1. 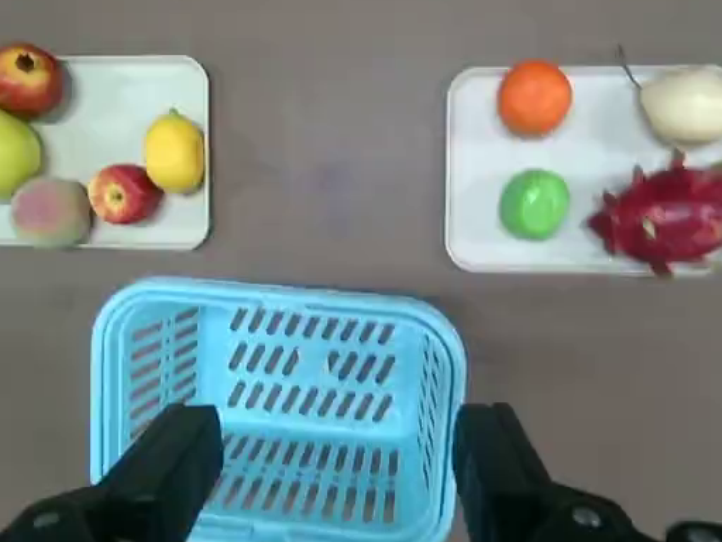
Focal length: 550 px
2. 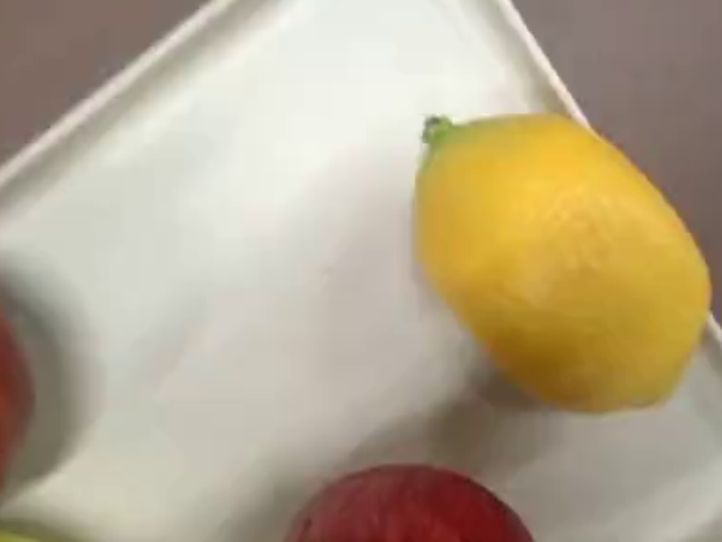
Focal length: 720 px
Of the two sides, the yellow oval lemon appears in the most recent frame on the right.
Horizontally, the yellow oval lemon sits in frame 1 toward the left.
